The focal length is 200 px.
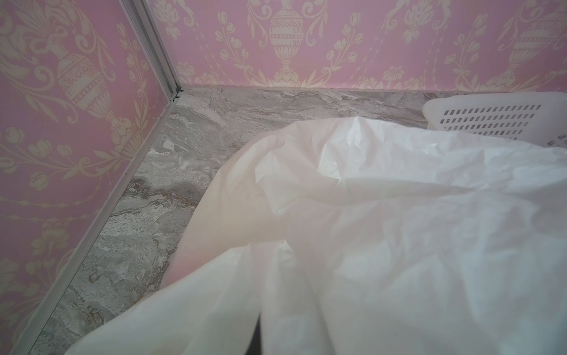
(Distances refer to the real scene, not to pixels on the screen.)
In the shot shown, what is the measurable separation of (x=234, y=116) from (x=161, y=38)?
26.4 centimetres

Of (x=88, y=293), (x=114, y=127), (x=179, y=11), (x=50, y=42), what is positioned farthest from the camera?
(x=179, y=11)

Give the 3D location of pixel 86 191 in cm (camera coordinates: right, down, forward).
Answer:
(-34.9, 3.0, 35.6)

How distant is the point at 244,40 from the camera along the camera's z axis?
48.4cm

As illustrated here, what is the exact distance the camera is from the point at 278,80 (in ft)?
1.814

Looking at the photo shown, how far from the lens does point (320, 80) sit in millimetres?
546

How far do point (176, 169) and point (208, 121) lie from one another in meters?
0.136

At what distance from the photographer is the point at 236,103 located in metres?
0.495

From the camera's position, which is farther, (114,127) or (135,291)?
(114,127)

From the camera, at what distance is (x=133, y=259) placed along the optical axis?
284mm

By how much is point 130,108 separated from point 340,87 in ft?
1.718

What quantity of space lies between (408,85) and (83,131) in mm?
733

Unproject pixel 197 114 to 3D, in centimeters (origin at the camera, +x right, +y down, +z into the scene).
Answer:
(-20.1, -13.4, 47.4)

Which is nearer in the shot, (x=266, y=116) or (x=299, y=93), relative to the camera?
(x=266, y=116)

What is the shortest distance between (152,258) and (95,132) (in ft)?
0.850

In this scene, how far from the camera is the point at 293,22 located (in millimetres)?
451

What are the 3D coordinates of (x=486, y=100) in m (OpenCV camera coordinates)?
(0.334, -0.112, 0.324)

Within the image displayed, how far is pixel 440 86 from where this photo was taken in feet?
1.759

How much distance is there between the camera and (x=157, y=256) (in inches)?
11.25

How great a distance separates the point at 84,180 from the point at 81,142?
0.061m

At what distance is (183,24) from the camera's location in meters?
0.468

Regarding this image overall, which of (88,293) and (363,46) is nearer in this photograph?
(88,293)

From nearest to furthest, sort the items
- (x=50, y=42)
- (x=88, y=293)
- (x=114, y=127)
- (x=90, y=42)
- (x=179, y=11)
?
(x=88, y=293) → (x=50, y=42) → (x=90, y=42) → (x=114, y=127) → (x=179, y=11)
